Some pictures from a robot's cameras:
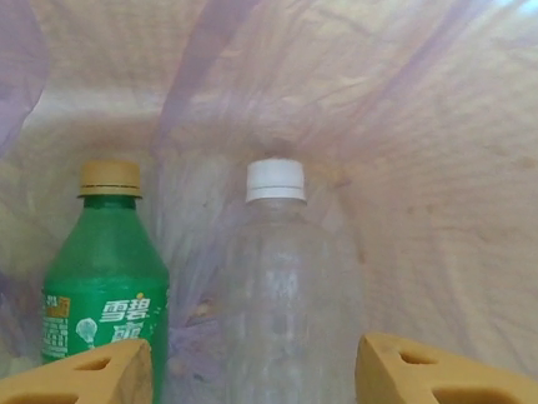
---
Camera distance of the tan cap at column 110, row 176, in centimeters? 22.7 centimeters
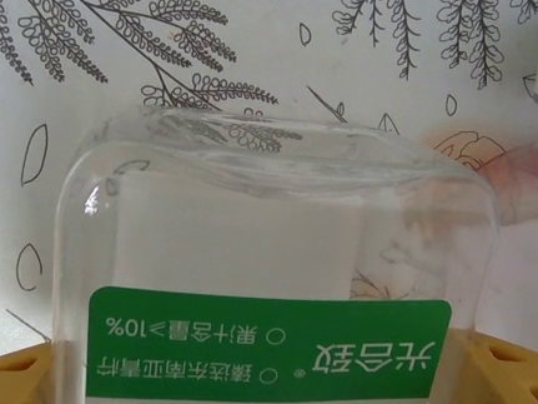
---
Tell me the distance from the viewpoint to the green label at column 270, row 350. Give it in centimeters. 7.3 centimeters
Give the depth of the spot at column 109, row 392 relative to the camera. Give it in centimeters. 7.0 centimeters
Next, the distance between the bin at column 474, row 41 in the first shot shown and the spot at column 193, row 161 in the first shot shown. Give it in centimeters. 17.8 centimeters
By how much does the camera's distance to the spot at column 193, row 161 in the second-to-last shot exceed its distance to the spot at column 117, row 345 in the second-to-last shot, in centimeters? 18.6 centimeters
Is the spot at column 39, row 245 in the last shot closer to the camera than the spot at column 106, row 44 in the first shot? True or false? True
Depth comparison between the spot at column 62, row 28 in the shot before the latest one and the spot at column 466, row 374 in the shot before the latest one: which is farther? The spot at column 62, row 28 in the shot before the latest one
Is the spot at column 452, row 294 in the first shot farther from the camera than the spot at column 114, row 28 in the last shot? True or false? True
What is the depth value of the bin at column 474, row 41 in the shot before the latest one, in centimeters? 12.2 centimeters
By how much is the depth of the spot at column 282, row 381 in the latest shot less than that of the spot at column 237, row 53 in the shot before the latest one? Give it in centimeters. 6.7 centimeters
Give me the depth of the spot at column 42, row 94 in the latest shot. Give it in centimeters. 9.1 centimeters
